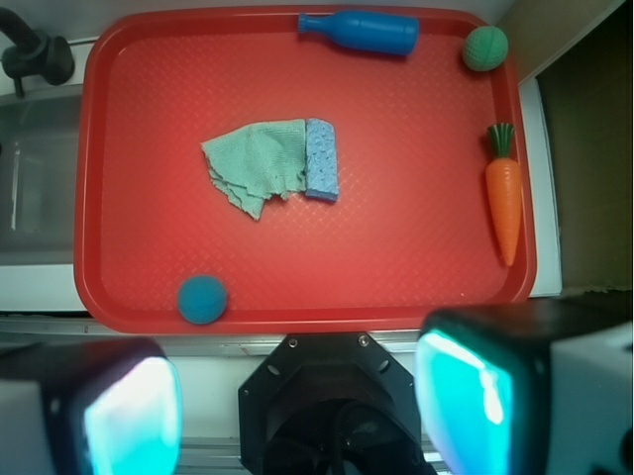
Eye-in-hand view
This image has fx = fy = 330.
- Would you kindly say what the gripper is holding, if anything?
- The gripper isn't holding anything; its jaws are open and empty.
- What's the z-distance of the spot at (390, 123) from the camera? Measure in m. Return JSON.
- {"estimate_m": 0.314}
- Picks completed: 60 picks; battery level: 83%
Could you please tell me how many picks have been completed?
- 60 picks
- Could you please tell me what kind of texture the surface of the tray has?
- A fine, raised crisscross texture
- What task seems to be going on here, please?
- Possibly picking up or sorting objects on a tray
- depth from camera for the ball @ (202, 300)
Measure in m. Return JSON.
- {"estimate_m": 0.274}
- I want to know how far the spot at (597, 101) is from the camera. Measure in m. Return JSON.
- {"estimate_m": 0.255}
